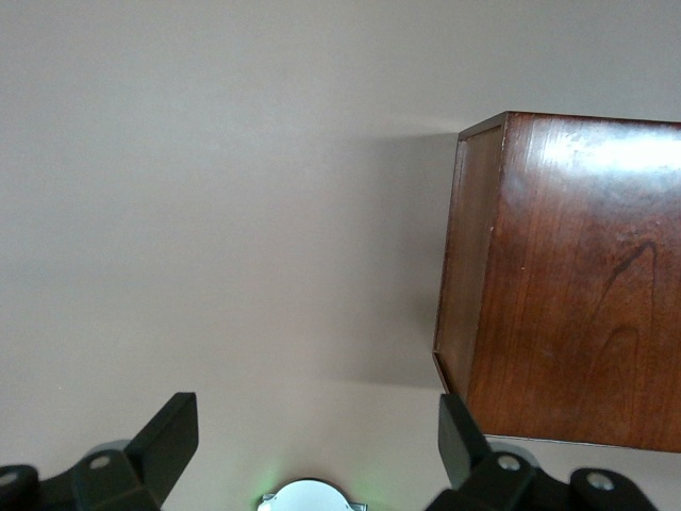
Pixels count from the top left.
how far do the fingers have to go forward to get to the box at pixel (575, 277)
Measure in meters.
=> 0.26
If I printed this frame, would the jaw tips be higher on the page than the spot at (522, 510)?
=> yes
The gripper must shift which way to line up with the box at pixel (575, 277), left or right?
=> right
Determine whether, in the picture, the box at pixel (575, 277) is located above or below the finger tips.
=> above
